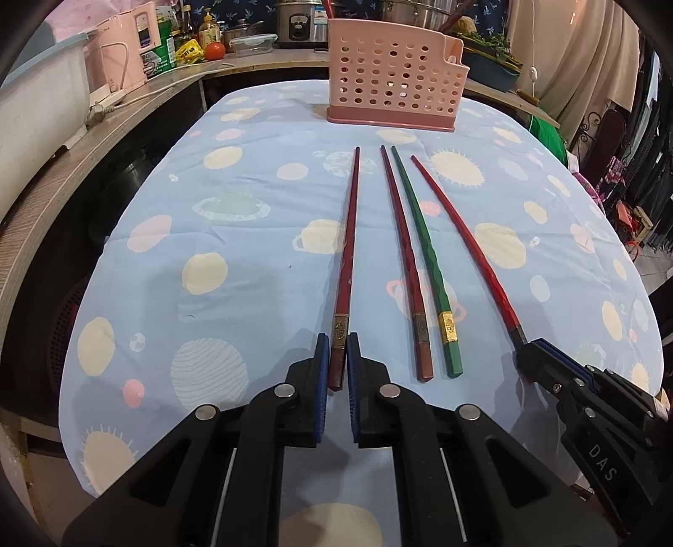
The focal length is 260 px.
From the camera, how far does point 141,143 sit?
1.264ft

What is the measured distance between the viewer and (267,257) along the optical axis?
169 millimetres

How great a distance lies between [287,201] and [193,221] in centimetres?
8.0

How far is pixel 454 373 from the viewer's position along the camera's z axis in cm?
12.5

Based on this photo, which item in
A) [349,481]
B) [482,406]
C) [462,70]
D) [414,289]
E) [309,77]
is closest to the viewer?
[349,481]

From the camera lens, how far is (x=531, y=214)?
212 mm

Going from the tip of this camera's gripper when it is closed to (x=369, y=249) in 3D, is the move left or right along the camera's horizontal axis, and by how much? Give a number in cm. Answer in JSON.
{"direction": "right", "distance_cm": 2.2}

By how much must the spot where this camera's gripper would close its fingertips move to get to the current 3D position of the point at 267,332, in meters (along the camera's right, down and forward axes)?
(-0.039, -0.001, 0.009)

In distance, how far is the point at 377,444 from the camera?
66mm

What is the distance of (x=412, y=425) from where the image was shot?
6.1 cm

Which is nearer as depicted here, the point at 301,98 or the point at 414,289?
the point at 414,289

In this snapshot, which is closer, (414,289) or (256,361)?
(256,361)

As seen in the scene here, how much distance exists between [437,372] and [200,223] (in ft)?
0.655

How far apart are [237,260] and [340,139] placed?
0.619 ft

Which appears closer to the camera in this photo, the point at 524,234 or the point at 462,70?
the point at 524,234

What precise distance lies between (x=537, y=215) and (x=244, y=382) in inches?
12.02

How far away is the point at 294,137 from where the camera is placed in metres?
0.266

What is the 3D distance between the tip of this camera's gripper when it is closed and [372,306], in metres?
0.032

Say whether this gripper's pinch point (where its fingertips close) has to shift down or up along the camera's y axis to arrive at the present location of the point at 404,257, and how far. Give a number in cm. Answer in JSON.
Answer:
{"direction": "up", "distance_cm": 4.5}

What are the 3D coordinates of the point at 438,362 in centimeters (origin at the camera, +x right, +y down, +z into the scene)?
(5.7, 5.1, 13.2)

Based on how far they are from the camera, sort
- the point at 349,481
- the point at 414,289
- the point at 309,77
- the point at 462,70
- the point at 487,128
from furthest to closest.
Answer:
the point at 309,77, the point at 487,128, the point at 462,70, the point at 414,289, the point at 349,481

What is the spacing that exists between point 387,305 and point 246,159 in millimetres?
204

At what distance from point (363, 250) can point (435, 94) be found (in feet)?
0.846

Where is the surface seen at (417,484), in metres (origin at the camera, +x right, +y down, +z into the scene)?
(0.018, 0.047, 0.041)

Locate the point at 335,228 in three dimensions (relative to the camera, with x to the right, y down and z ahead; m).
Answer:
(-0.002, -0.032, 0.185)

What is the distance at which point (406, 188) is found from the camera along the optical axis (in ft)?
0.708

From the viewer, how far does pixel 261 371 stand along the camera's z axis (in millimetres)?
126
